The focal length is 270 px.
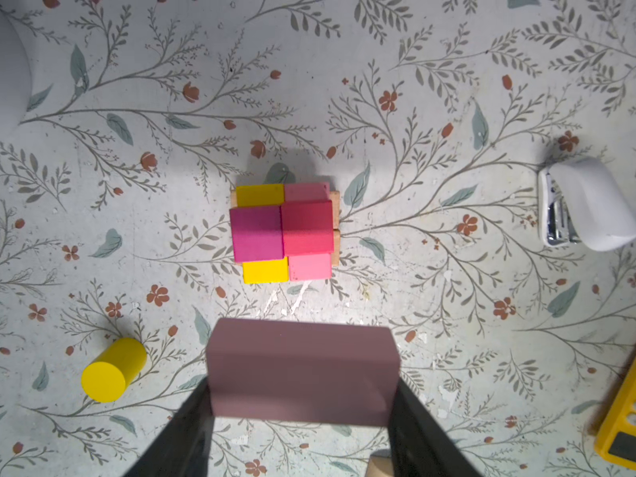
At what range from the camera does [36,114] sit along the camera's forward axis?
0.168 meters

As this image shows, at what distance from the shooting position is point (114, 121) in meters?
0.175

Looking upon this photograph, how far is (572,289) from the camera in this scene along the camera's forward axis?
235 millimetres

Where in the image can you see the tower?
(284, 231)

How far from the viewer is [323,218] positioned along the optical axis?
156 mm

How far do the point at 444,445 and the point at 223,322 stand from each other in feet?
0.227

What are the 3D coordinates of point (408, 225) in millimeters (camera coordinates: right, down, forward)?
(68, -9, 211)

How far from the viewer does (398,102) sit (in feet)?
0.635

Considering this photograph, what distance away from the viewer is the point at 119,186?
0.182m

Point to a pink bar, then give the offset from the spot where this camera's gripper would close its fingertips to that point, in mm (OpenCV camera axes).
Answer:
(302, 371), offset (2, -13, -12)

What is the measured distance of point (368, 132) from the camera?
19.5cm

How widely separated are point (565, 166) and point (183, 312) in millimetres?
290

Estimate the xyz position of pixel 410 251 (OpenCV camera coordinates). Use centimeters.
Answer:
(7.1, 0.9, 21.5)

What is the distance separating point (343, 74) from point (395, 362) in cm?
17.4

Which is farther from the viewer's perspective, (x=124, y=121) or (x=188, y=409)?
(x=124, y=121)

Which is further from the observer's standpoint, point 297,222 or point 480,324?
point 480,324

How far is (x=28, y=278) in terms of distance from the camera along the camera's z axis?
186mm

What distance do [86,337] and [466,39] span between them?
1.141 feet

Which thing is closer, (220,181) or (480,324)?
(220,181)
